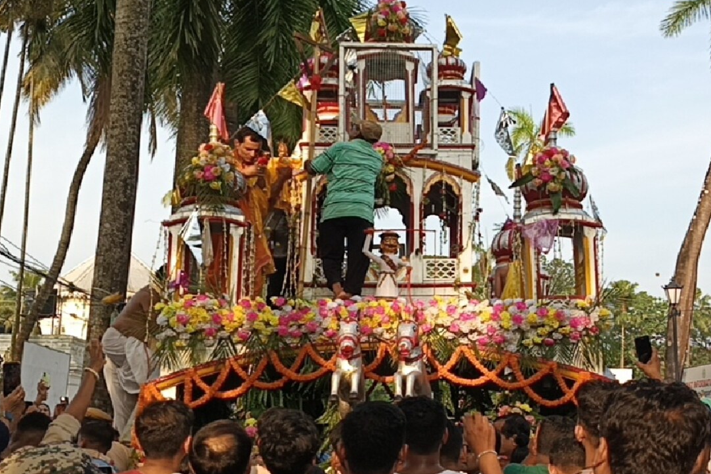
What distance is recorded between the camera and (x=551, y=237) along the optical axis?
47.0ft

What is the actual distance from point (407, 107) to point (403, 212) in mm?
1565

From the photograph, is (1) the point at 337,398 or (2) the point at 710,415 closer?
(2) the point at 710,415

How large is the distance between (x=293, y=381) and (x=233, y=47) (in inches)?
381

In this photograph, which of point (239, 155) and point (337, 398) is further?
point (239, 155)

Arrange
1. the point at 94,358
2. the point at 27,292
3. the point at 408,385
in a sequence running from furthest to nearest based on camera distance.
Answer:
the point at 27,292 > the point at 408,385 > the point at 94,358

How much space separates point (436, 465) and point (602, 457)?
1885 millimetres

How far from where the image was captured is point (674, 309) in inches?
784

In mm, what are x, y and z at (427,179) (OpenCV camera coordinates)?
(1007, -808, 15959)

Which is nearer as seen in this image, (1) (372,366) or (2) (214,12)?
(1) (372,366)

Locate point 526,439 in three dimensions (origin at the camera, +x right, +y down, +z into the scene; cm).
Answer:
(134, 159, 886)

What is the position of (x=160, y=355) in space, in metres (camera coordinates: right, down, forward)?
(-2.22, 1.35, 13.04)

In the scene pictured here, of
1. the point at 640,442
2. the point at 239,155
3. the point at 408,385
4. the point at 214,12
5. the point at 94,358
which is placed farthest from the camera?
the point at 214,12

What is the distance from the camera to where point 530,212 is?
47.7ft

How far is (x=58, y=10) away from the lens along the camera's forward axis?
21.5m

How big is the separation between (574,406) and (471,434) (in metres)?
9.75

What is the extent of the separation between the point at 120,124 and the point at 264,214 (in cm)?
231

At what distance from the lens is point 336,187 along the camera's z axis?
43.7 feet

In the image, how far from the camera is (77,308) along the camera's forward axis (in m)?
57.4

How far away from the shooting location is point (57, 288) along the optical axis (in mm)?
45801

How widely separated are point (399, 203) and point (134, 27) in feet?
16.1

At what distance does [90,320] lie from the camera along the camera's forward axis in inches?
593

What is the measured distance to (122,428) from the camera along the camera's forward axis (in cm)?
1344
